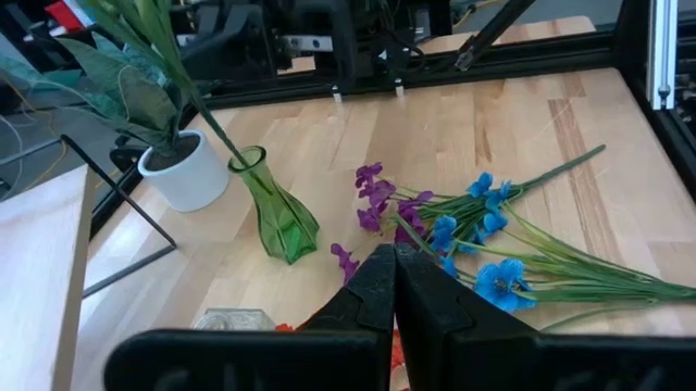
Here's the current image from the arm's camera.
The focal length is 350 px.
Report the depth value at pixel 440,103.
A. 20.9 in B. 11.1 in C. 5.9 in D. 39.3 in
A
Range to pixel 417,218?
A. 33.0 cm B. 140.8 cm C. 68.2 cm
A
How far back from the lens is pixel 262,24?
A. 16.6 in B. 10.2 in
B
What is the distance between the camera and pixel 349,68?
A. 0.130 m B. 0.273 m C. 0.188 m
B
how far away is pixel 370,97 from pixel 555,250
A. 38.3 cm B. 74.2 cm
A
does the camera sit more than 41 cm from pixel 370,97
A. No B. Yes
B
